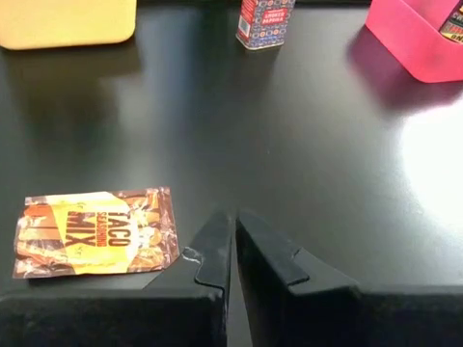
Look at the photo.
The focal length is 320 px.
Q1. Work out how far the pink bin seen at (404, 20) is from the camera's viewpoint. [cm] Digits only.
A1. 44.9

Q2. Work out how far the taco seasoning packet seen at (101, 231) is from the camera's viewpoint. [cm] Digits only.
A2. 26.0

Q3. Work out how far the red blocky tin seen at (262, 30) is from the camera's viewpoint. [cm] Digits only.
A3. 43.9

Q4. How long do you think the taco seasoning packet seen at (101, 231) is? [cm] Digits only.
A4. 12.4

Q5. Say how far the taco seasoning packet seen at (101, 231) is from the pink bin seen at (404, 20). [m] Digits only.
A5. 0.495

